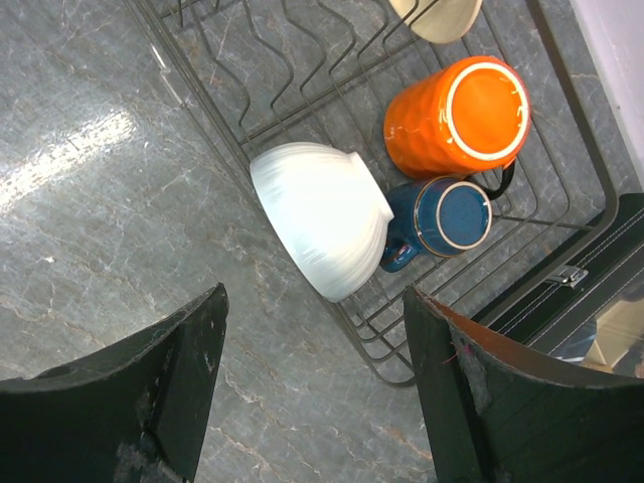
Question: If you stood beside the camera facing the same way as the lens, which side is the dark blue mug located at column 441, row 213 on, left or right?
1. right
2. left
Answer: 1

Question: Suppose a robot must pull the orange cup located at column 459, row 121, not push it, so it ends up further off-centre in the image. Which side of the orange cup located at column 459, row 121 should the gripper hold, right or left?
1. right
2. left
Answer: 1

